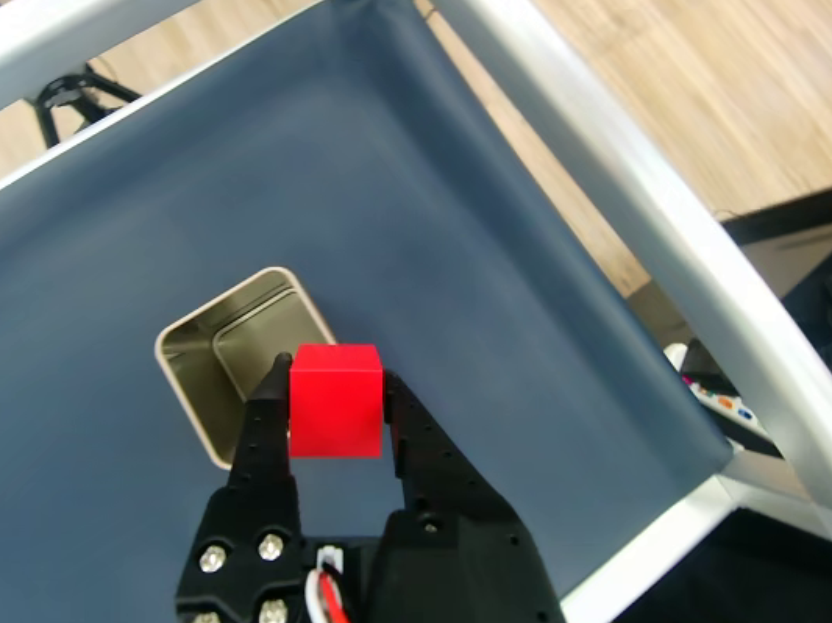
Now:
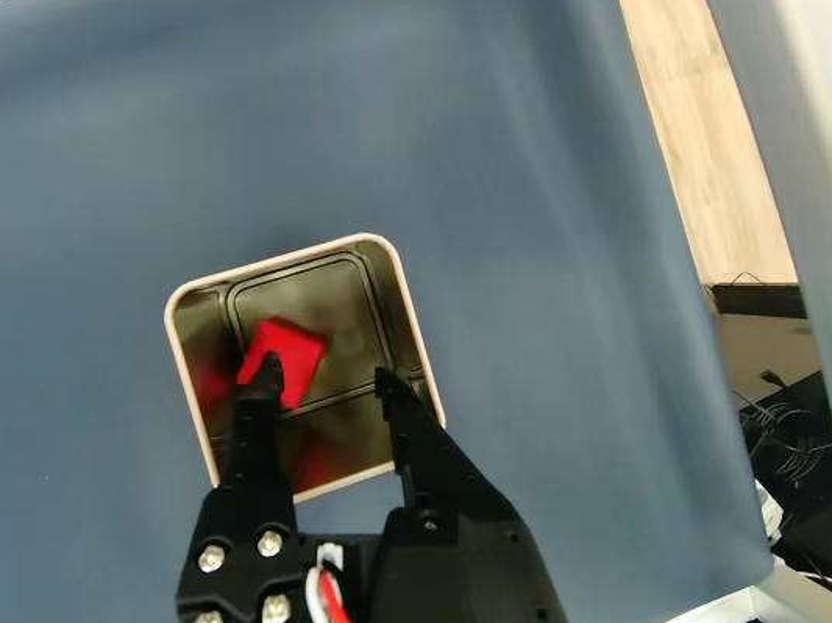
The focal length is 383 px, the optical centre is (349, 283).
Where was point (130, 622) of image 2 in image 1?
hidden
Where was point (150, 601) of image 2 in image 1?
hidden
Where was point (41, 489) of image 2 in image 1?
[116, 512]
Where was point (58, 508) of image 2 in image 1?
[131, 524]
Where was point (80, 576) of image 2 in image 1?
[157, 576]
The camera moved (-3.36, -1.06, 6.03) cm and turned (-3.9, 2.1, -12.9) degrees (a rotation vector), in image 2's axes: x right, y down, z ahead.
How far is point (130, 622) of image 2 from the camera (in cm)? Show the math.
Same point in image 1: hidden, so can't triangulate
Estimated depth ≈ 19.6 cm
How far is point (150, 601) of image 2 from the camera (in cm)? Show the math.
Same point in image 1: hidden, so can't triangulate
Estimated depth ≈ 19.7 cm
